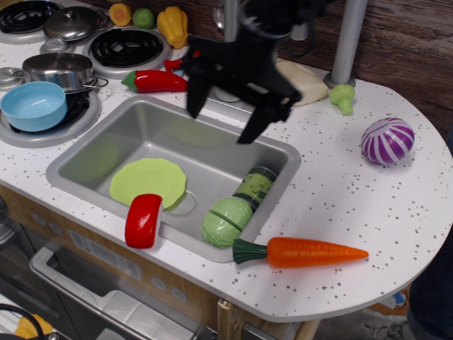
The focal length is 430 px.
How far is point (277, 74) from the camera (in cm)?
34.3
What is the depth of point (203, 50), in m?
0.332
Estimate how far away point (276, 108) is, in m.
0.341
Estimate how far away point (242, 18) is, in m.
0.293
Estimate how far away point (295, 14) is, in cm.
27.7
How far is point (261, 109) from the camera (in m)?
0.340
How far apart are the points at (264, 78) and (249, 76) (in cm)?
1.5
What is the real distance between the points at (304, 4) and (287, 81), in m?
0.076
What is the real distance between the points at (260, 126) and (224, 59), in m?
0.061
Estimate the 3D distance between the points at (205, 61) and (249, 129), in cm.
6.7
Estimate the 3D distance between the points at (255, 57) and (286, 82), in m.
0.040
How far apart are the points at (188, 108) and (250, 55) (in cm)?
8.2
